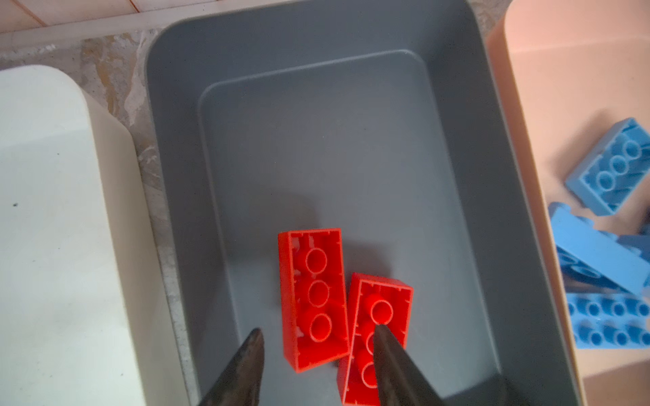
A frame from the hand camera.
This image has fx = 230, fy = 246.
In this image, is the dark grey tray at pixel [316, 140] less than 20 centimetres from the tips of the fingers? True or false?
true
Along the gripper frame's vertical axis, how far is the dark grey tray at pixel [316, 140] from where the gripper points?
up by 5.6 centimetres
